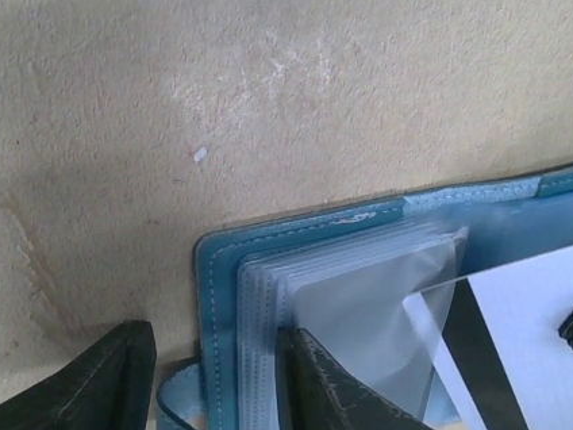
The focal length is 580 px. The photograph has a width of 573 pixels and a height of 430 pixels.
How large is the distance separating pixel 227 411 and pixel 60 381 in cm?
8.0

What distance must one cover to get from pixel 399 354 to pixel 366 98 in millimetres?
78

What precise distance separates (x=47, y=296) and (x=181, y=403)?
5.3cm

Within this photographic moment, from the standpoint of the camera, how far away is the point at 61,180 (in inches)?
4.64

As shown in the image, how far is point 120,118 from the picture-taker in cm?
11.7

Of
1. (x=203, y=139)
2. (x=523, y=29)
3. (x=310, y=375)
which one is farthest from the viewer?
(x=523, y=29)

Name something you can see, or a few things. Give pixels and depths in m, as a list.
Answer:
- credit card (553, 365): 0.176 m
- card holder (215, 277): 0.145 m

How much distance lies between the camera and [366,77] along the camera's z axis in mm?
137

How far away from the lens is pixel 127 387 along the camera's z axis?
110mm

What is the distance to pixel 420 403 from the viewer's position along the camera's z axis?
193 mm

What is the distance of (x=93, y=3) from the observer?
10.4cm

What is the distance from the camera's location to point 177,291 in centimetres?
14.5

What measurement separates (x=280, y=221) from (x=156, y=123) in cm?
4.1

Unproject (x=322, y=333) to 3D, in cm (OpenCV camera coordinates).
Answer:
(0.9, 3.1, 15.3)

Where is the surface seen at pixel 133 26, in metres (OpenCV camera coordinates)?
(-0.029, -0.035, 0.109)

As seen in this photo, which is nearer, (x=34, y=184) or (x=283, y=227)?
(x=34, y=184)

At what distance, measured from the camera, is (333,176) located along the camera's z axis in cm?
14.8

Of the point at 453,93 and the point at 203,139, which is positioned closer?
the point at 203,139
